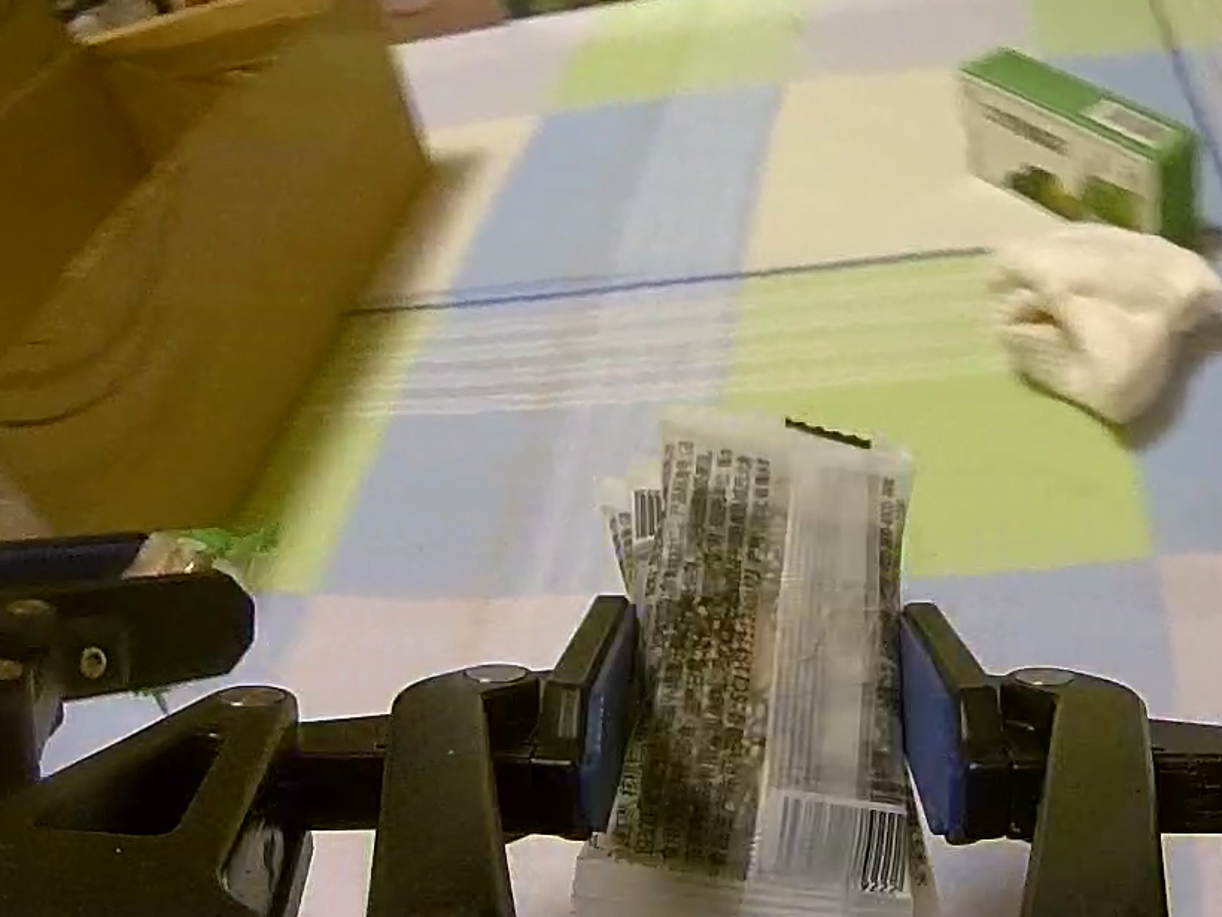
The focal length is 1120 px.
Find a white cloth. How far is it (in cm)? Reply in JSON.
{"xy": [1094, 301], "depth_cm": 37.5}
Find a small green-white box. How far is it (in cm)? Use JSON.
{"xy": [1052, 139], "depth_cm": 46.0}
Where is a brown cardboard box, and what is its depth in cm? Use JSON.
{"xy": [93, 288], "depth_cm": 33.8}
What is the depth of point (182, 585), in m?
0.165
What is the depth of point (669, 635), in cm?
13.5
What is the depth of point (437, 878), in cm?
6.4
